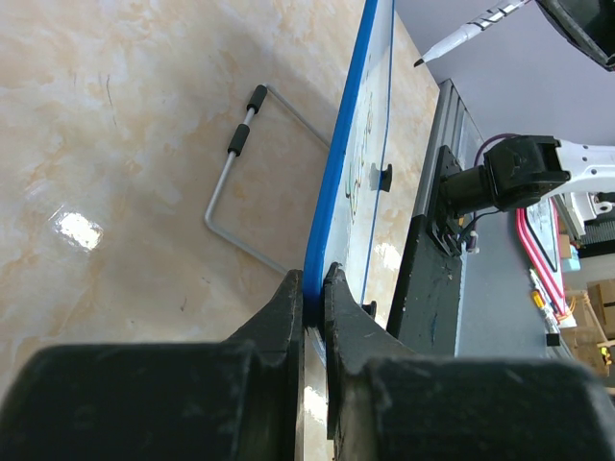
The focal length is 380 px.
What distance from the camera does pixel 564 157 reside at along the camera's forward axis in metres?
0.466

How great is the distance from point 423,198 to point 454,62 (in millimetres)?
352

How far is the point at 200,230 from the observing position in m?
0.247

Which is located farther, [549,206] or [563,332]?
[549,206]

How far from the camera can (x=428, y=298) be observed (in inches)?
17.68

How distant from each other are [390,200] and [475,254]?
24.4cm

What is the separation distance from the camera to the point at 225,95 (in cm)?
29.1

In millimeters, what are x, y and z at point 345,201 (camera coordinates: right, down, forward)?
(14, -12, 155)

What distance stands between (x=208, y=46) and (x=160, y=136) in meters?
0.098

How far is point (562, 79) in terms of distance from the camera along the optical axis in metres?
0.670

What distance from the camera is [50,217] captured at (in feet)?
0.606

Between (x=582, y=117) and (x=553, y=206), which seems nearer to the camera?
(x=582, y=117)

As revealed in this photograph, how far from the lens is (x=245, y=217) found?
0.277 meters

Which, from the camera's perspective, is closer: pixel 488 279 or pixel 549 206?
pixel 488 279

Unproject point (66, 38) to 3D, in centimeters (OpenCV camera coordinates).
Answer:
(-14.0, -10.9, 21.1)

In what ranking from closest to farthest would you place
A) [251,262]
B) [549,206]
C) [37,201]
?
[37,201] → [251,262] → [549,206]

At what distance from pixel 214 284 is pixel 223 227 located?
0.135 feet

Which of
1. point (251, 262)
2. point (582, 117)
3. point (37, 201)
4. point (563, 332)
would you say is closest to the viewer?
point (37, 201)

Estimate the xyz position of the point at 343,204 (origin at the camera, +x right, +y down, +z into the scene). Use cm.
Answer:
(1.2, -1.1, 14.9)

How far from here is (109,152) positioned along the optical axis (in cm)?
21.4

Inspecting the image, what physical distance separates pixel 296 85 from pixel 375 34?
18.7 cm

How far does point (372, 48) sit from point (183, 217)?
0.490ft

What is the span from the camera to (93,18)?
8.88 inches
